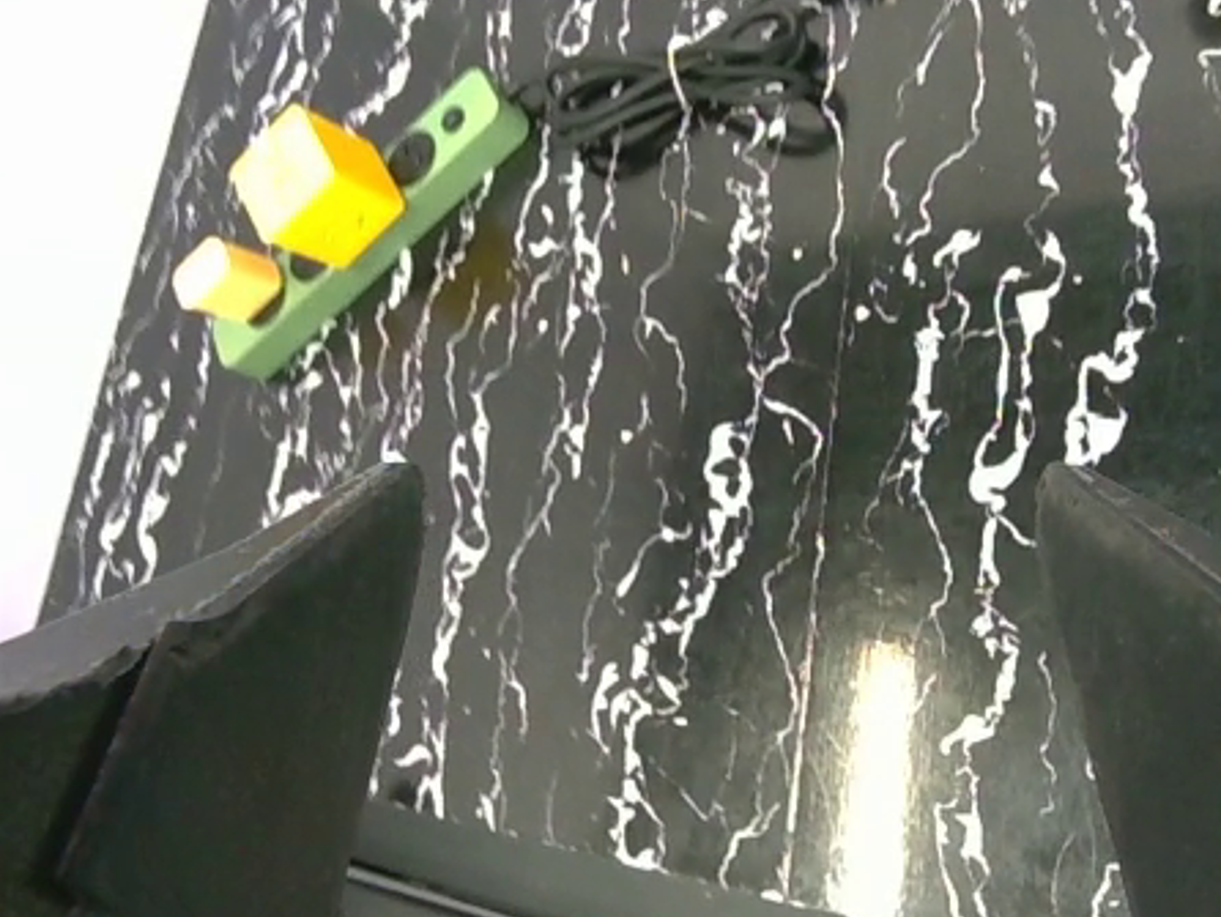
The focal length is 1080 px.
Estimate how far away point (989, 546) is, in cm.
44.4
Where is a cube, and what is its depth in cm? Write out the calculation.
Position in the image: (318, 192)
Edge pixels: (260, 136), (369, 244)
Apparent size = √((369 − 260)² + (244 − 136)²) = 153 px
Real size ≈ 8.4 cm
Depth = focal length × real size / apparent size = 1080 × 8.4 / 153 = 59.3 cm
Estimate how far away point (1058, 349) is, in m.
0.454
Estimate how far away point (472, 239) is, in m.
0.640
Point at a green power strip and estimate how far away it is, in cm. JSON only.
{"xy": [469, 130], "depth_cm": 62.5}
